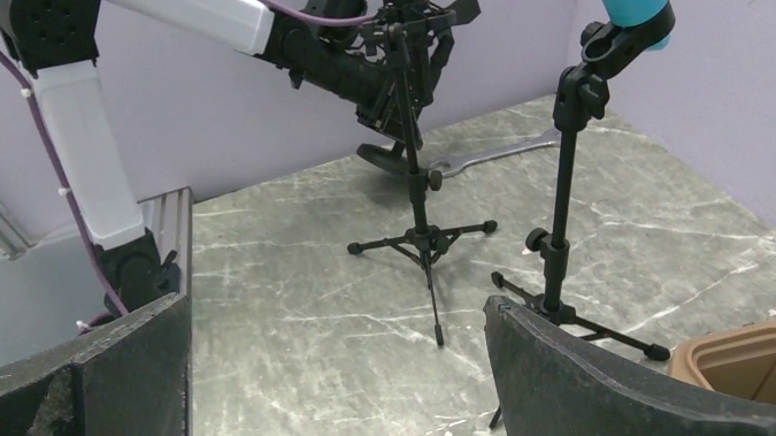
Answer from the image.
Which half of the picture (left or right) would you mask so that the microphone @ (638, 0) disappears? right
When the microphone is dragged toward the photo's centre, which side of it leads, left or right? left
